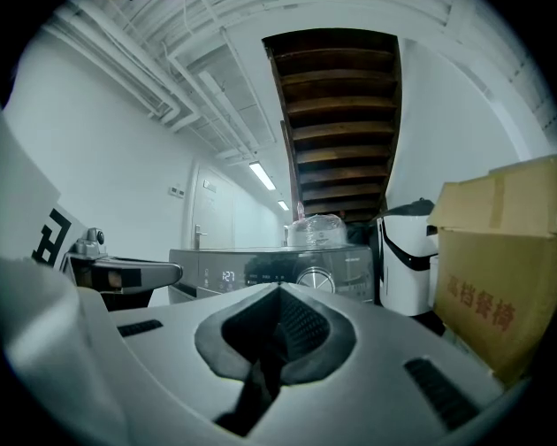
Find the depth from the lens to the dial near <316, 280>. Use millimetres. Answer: The camera is 203 millimetres from the dial near <316, 280>.
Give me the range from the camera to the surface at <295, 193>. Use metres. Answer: Roughly 2.047 metres.
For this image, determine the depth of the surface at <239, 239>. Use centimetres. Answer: Looks like 260.0 centimetres.
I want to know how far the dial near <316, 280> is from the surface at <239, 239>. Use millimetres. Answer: Straight line: 2553 millimetres.
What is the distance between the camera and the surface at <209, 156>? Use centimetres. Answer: I'd say 190.3 centimetres.
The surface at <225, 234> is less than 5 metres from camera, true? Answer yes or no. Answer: yes
